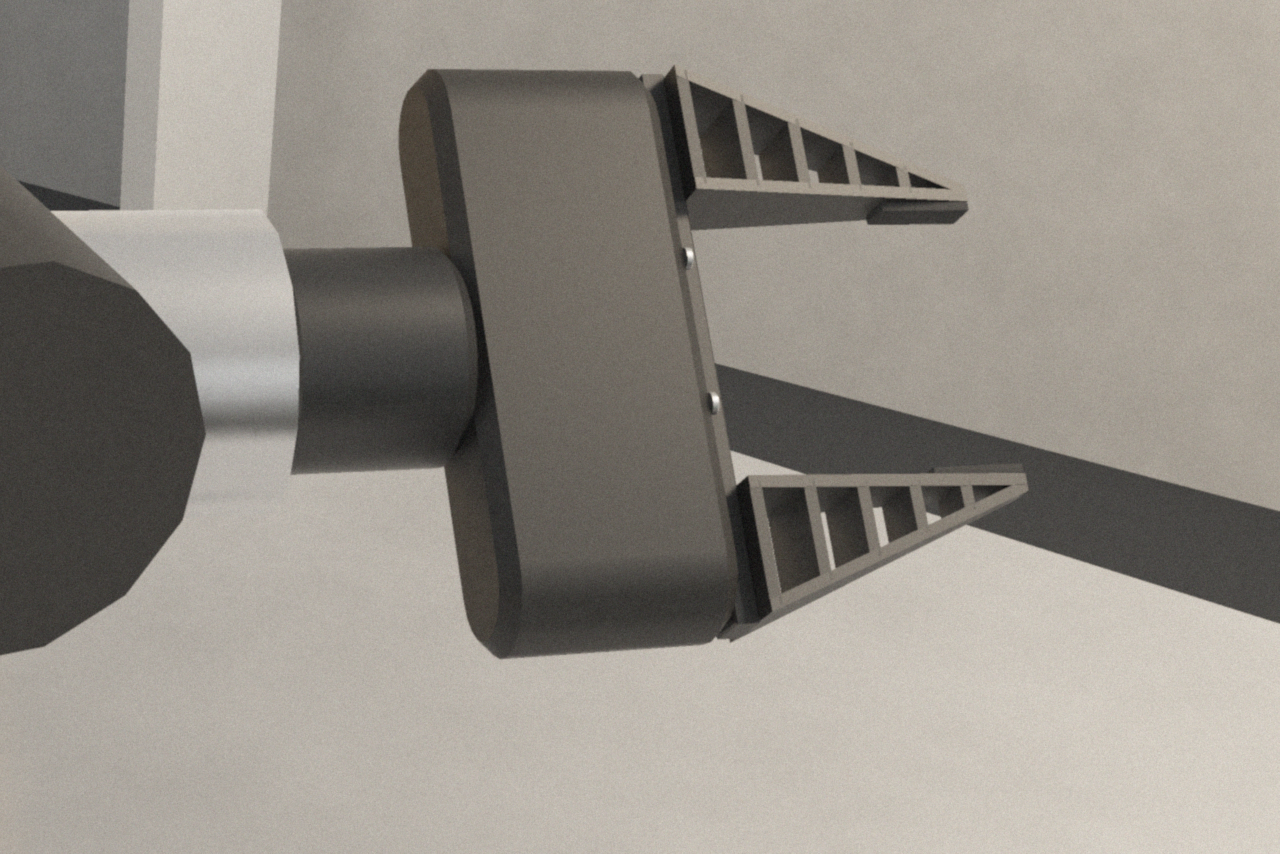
Q1. I'd like the distance from the camera to the spot at pixel (620, 257). Report lengths in metres. Tell me briefly.
A1. I'd say 0.62m.

Q2. I'd like the distance from the camera to the spot at pixel (715, 315). Report lengths in metres. Tell me briefly.
A2. I'd say 2.75m.

Q3. I'd like the distance from the camera to the spot at pixel (845, 159). Report lengths in metres. Tell me briefly.
A3. I'd say 0.65m.

Q4. I'd like the distance from the camera to the spot at pixel (213, 123). Report lengths in metres. Tell me briefly.
A4. I'd say 2.63m.

Q5. I'd like the distance from the camera to the spot at pixel (254, 482). Report lengths in metres. Tell me briefly.
A5. I'd say 0.57m.

Q6. I'd like the distance from the camera to the spot at pixel (636, 363). Report lengths in metres. Tell me briefly.
A6. I'd say 0.61m.

Q7. From this vantage point, how far off is the spot at pixel (494, 436) in metres? Tell me briefly.
A7. About 0.59m from the camera.

Q8. distance from the spot at pixel (254, 482) to the spot at pixel (213, 123) in metres? Tell me briefly.
A8. Best guess: 2.10m.

